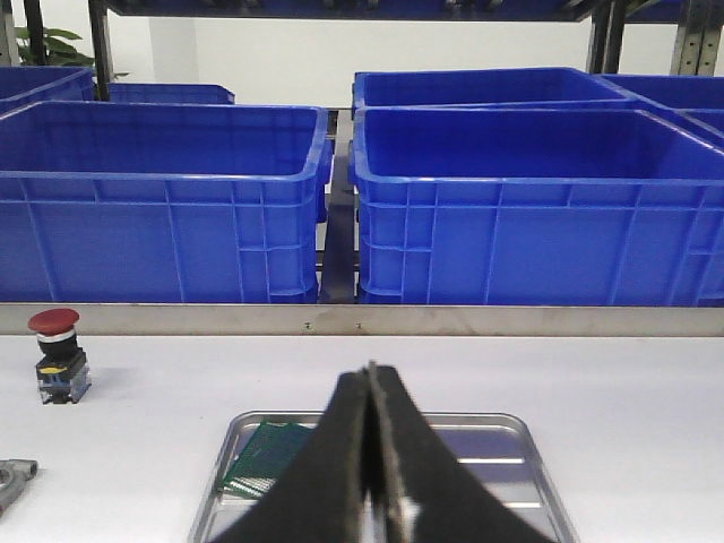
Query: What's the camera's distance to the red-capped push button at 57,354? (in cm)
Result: Approximately 47.3 cm.
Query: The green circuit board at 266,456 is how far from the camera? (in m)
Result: Approximately 0.417 m.
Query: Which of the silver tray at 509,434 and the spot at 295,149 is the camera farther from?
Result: The spot at 295,149.
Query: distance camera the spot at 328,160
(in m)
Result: Approximately 0.663 m.
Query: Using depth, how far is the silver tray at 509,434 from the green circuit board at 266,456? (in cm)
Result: Approximately 19.1 cm.
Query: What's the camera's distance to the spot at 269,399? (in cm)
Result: Approximately 49.4 cm.
